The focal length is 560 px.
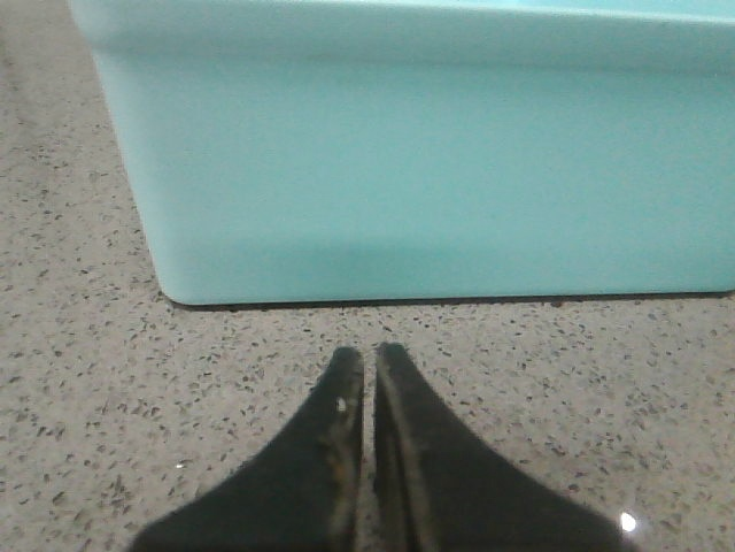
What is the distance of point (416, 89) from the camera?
0.483ft

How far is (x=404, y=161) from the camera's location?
0.527 feet

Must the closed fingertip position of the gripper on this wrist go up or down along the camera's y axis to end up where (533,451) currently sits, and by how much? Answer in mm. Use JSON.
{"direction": "down", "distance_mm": 22}

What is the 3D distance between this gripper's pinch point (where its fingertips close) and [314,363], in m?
0.06

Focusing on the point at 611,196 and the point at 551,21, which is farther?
the point at 611,196

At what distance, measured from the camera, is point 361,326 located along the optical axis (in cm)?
19.3

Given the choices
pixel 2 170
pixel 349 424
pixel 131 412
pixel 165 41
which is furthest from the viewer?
pixel 2 170

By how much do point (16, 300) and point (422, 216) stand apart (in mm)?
135

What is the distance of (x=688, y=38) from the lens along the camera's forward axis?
150 mm

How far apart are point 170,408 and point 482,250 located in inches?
4.22

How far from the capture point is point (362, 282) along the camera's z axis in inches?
7.51

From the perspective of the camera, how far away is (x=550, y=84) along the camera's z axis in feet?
0.50

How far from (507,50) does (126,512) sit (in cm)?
14.5

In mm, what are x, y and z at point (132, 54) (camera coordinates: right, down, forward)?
(-55, -46, 134)

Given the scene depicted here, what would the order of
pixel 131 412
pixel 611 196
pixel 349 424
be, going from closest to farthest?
pixel 349 424 → pixel 131 412 → pixel 611 196

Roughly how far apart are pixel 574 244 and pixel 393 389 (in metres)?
0.12

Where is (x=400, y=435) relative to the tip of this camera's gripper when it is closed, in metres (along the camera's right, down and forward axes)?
(0.005, -0.008, -0.039)

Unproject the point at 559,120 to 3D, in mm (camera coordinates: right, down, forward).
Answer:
(54, -37, 159)

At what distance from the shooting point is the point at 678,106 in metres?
0.16

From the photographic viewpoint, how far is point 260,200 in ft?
0.53

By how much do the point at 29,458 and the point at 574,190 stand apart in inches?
6.63

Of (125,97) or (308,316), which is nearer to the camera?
(125,97)

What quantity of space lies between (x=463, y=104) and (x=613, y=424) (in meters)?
0.10

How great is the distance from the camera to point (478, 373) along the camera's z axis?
0.18m

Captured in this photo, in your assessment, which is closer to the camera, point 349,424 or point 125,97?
point 349,424

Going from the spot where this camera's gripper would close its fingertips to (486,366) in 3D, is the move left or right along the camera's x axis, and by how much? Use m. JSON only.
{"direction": "right", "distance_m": 0.039}

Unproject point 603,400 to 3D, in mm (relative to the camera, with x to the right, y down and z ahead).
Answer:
(73, 46, 177)
